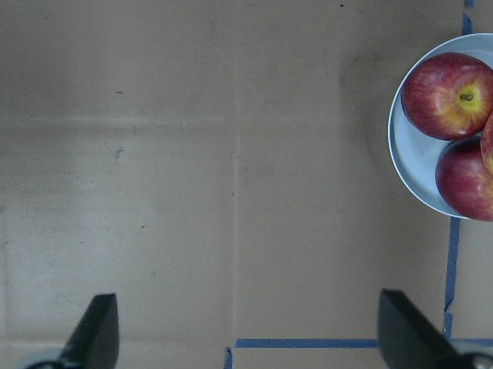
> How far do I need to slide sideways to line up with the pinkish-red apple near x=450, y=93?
7 inches right
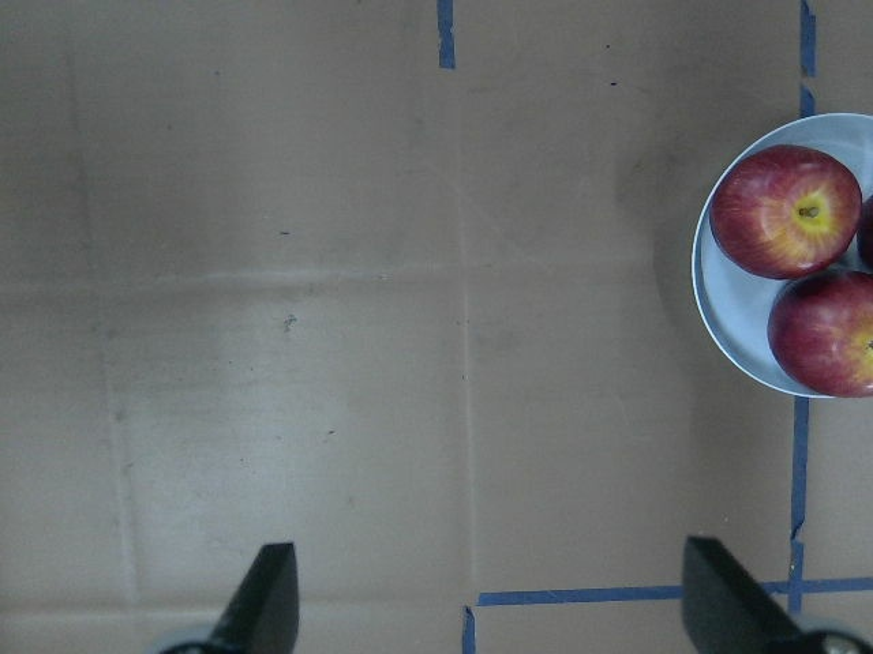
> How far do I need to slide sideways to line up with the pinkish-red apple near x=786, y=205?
7 inches right
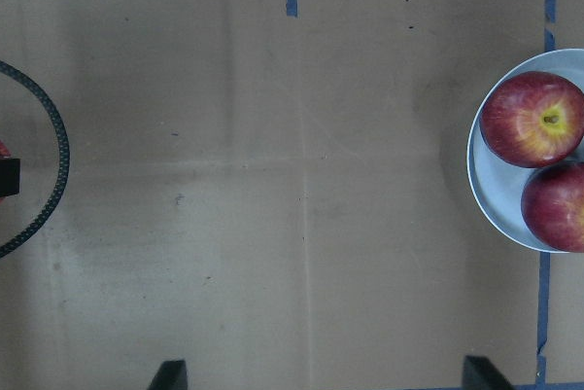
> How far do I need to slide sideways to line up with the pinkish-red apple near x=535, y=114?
7 inches right
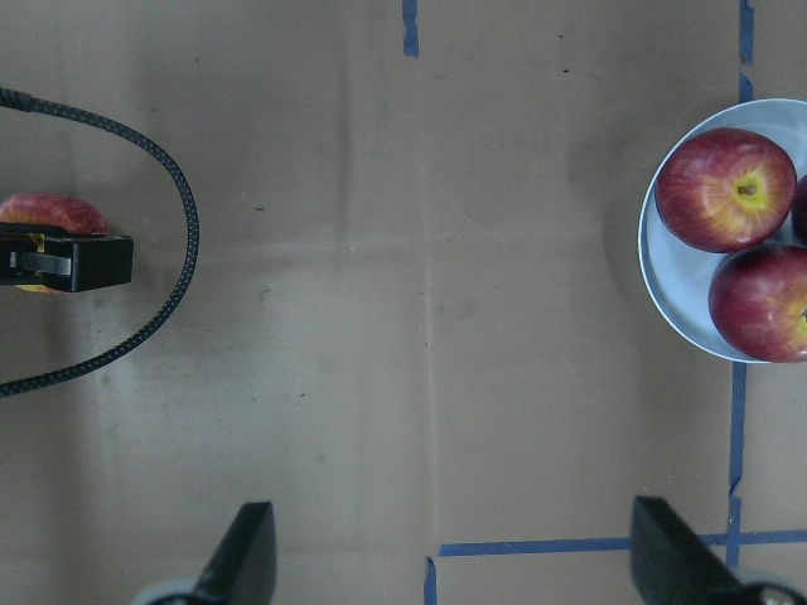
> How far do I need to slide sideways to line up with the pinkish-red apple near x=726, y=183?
7 inches right
